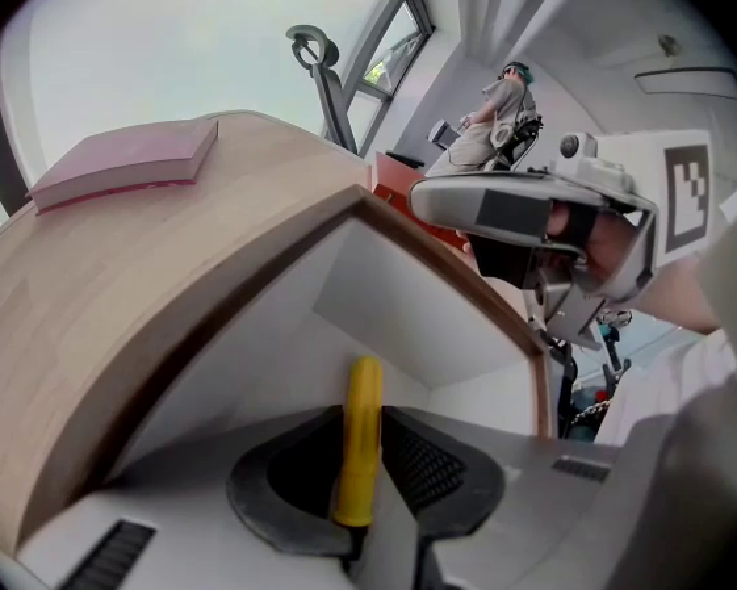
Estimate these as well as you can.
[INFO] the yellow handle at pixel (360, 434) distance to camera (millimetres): 91
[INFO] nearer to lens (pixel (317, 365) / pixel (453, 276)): pixel (453, 276)
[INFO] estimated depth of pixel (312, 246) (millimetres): 63
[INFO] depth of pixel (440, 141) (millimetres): 1668
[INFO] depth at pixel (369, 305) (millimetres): 112
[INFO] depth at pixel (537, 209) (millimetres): 77
